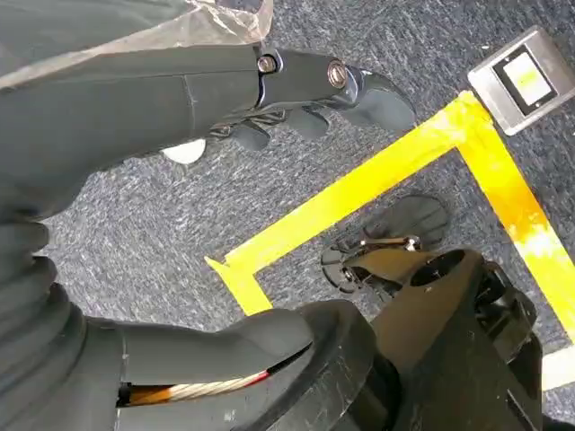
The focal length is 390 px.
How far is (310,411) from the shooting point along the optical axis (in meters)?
0.135

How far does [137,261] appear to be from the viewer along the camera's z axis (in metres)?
0.875

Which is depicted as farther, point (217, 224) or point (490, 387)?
point (217, 224)

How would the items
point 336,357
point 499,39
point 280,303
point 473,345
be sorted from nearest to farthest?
point 336,357 < point 473,345 < point 499,39 < point 280,303

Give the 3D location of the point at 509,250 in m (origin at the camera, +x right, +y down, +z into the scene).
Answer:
(0.384, 0.060, 0.636)

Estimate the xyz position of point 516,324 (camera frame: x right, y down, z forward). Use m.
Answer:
(0.147, 0.070, 0.235)

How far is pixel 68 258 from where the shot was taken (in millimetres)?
928

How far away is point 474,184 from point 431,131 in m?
0.115

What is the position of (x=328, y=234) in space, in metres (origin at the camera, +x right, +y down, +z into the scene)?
(0.078, 0.036, 0.723)

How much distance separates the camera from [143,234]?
2.807 feet

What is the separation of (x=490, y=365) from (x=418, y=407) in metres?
0.072

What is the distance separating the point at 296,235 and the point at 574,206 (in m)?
0.478

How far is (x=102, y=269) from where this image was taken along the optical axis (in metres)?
0.907

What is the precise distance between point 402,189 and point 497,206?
0.523 ft

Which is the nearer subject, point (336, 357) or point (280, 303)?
point (336, 357)

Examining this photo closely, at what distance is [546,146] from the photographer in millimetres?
585

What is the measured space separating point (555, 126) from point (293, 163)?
43.7cm

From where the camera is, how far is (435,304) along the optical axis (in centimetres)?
22.8

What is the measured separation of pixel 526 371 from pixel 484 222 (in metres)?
0.452

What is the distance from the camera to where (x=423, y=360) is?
0.582ft

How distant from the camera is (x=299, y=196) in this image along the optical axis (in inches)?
28.69

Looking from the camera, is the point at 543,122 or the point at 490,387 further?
the point at 543,122

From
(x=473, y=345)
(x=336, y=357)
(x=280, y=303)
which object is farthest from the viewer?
(x=280, y=303)
